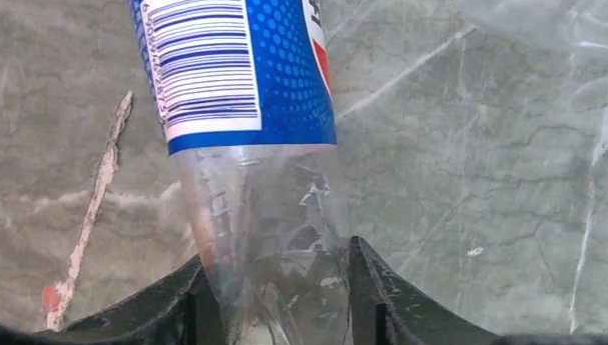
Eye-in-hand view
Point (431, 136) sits 14.8 centimetres from the camera.
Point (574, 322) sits 14.1 centimetres from the camera.
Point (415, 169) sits 14.9 centimetres from the camera.
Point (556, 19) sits 14.1 centimetres from the camera.
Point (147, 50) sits 9.8 centimetres from the camera.
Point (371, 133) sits 15.1 centimetres from the camera.
